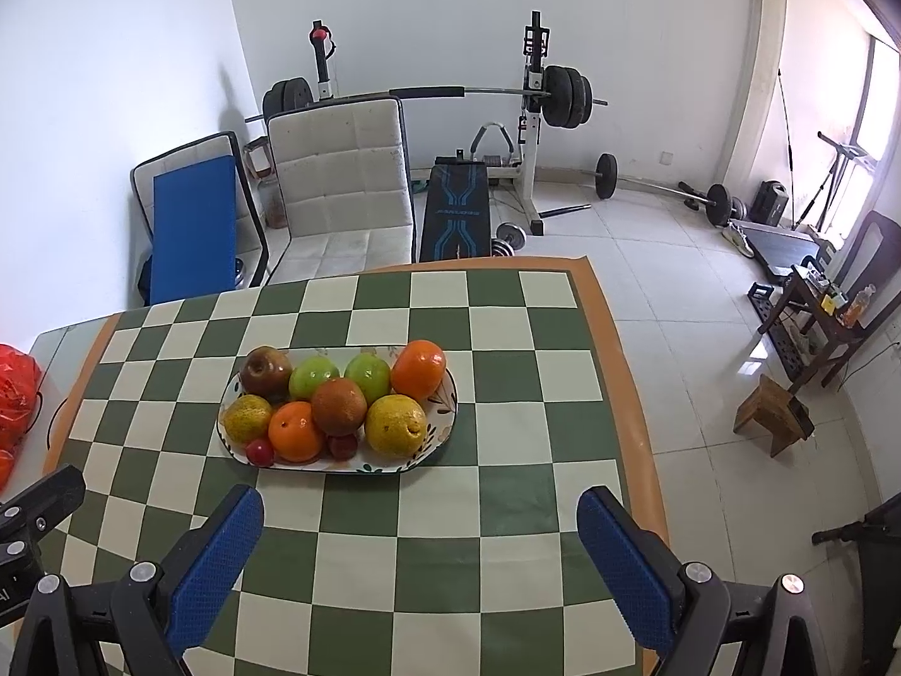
Query: From which side should air be blown at the brown apple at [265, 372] to move it toward the photo's middle, left or right?
Result: left
Query: Which way should the camera pan to push the brown apple out of the frame as quickly as possible: right or left?
Result: right
